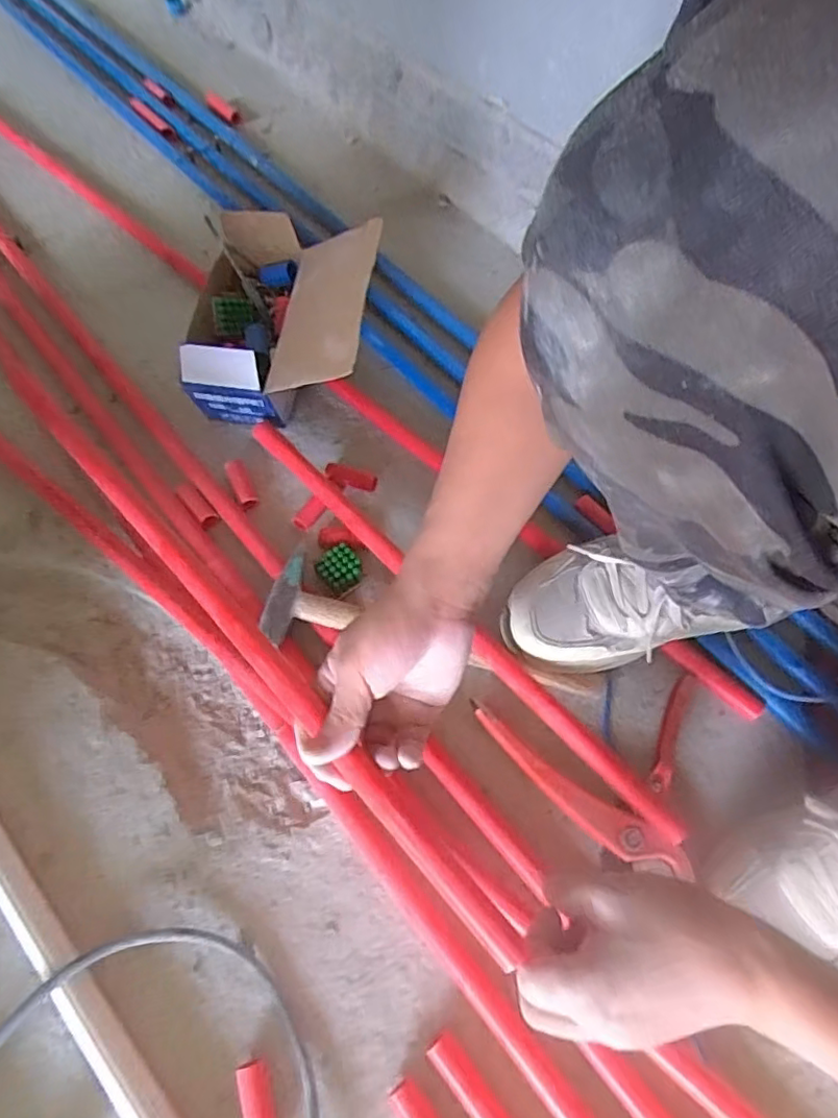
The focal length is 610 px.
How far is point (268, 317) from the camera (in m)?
0.583
